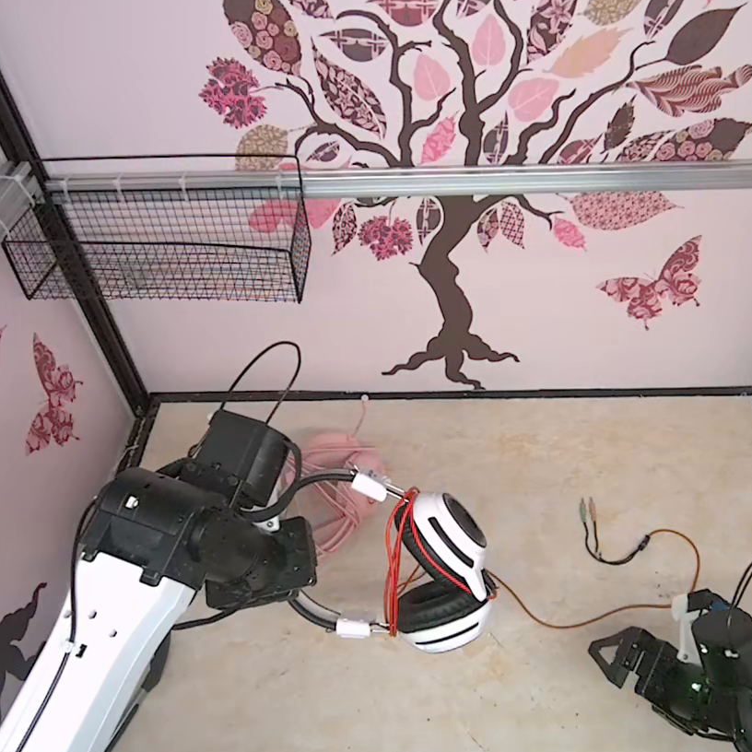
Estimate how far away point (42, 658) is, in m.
0.408
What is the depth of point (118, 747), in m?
0.843
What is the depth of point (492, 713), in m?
0.876
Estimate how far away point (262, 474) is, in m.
0.532
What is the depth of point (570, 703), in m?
0.881
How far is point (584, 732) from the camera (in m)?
0.863
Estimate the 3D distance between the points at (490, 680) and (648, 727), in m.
0.209
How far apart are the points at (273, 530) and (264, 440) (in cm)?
11.4
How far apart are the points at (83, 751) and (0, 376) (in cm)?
64.6
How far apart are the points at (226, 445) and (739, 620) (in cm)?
49.7
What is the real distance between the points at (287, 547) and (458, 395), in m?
0.704
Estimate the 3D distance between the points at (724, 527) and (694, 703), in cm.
44.5
